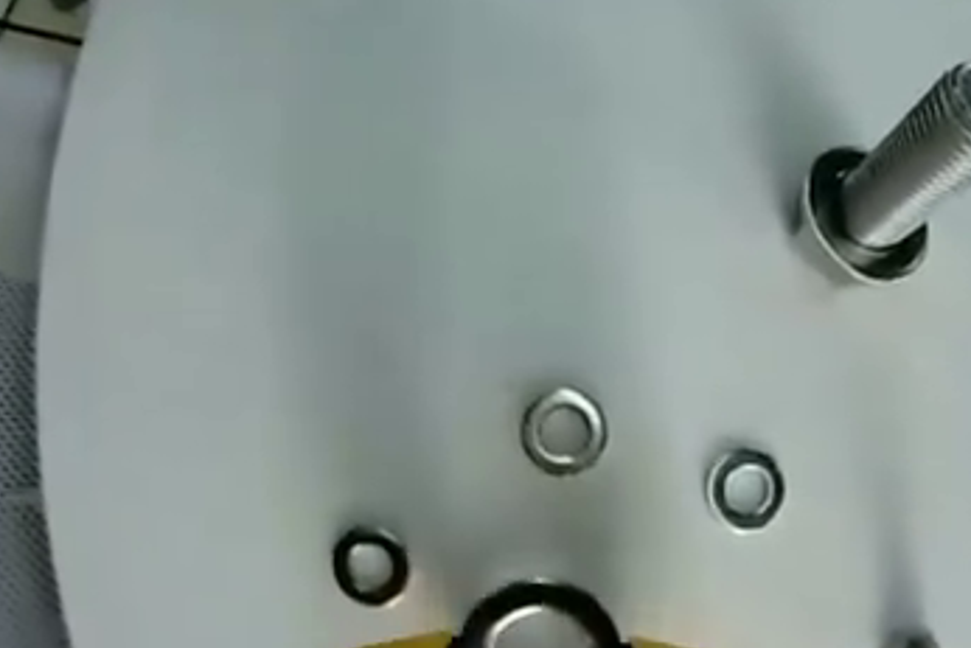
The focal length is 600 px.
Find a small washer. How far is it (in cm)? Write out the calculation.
Pixel: (562, 427)
Opposite edges: (533, 401), (594, 462)
Apparent size = √((594 − 533)² + (462 − 401)²) = 86 px
True size ≈ 1.9 cm
Distance = focal length × true size / apparent size = 600 × 1.9 / 86 = 13.3 cm
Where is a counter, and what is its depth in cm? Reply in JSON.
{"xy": [444, 35], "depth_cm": 14.8}
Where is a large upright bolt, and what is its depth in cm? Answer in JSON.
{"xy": [905, 178], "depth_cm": 9.2}
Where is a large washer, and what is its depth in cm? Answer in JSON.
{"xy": [540, 598], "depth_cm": 12.2}
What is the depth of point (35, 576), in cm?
13.9
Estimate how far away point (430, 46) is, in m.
0.147
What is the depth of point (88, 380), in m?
0.142
